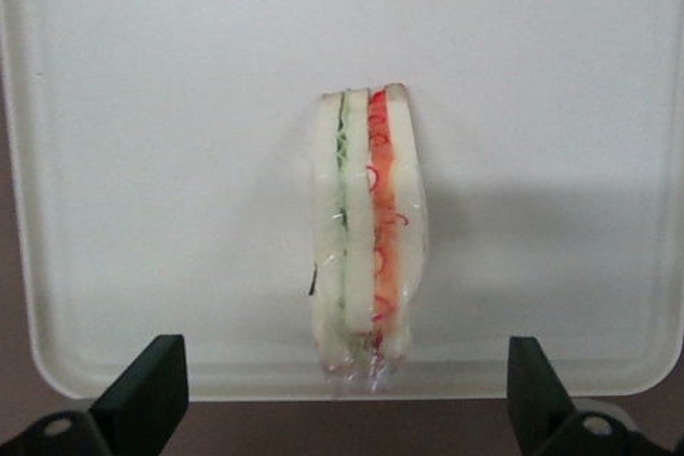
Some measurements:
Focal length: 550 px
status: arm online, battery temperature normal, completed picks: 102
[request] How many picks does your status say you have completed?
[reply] 102 picks
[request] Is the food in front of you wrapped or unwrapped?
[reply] It is wrapped in clear plastic.
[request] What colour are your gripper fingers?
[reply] Black
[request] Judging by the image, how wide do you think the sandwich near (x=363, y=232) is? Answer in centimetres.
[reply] 5
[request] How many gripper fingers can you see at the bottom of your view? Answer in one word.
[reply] Two
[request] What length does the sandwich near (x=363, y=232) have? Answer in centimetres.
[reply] 14
